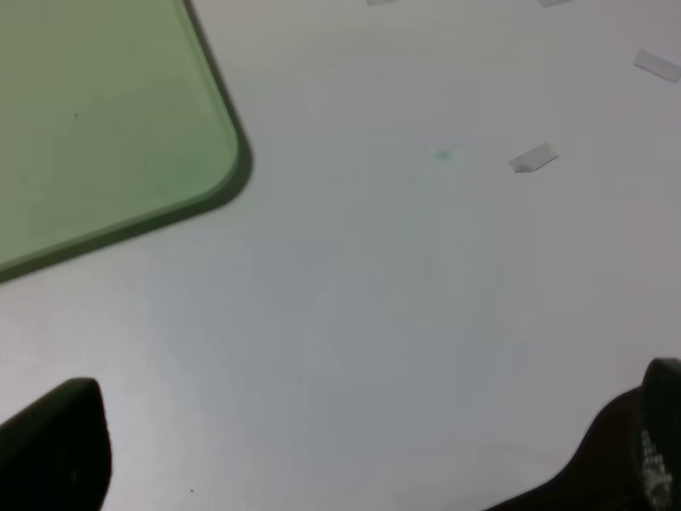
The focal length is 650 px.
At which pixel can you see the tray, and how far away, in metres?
[97, 128], 0.394 metres

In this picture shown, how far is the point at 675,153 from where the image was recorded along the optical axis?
39.1 centimetres

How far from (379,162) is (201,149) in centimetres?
10.7

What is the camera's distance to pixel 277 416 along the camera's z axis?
332 millimetres

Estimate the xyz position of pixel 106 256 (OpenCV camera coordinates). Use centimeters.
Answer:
(-13.0, 0.2, 36.5)

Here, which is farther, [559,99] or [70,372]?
[559,99]

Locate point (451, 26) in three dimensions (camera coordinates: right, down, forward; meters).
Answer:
(0.074, -0.148, 0.428)

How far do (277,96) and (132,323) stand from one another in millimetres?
164

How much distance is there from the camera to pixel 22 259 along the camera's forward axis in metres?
0.36

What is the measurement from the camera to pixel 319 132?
397mm

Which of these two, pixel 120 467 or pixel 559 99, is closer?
pixel 120 467

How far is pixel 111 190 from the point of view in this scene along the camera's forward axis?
14.90 inches

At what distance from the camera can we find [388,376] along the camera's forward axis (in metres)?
0.34

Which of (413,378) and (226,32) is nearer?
(413,378)

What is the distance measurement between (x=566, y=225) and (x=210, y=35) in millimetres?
254

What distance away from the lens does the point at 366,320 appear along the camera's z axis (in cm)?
35.1

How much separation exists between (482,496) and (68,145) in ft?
0.99

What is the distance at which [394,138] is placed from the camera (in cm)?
39.5
